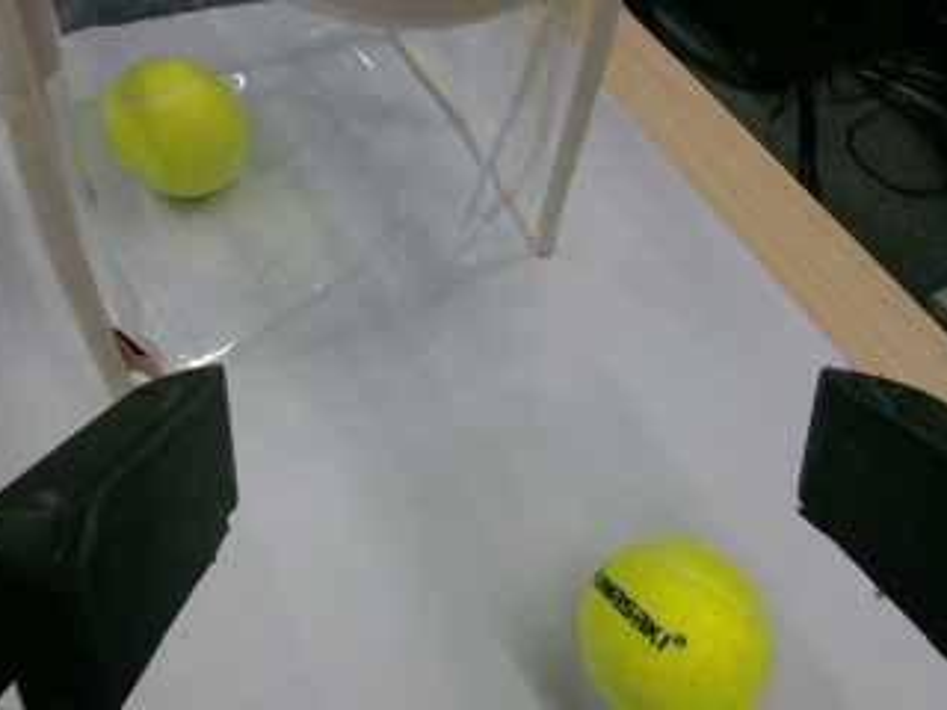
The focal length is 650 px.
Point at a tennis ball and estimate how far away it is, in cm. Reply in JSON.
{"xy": [670, 613], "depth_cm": 20.9}
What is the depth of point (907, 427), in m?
0.079
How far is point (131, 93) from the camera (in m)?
0.301
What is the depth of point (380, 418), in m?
0.298
